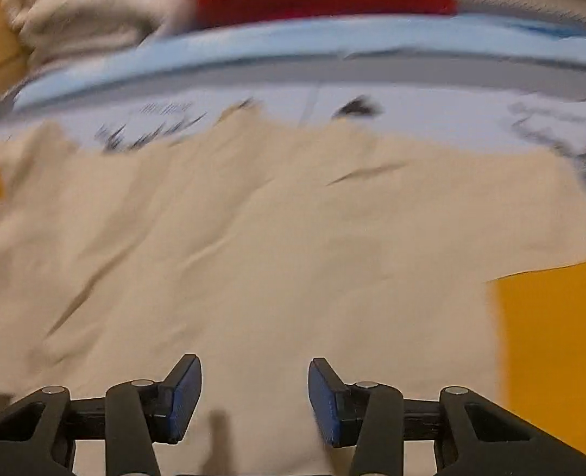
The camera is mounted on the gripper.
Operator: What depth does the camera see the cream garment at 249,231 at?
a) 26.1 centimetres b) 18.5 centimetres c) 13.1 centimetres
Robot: a
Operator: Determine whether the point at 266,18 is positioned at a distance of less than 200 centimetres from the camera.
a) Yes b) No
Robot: a
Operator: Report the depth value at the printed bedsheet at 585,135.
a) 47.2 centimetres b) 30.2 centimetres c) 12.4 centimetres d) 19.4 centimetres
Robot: a
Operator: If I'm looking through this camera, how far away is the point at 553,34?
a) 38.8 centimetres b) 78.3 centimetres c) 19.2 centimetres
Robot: b
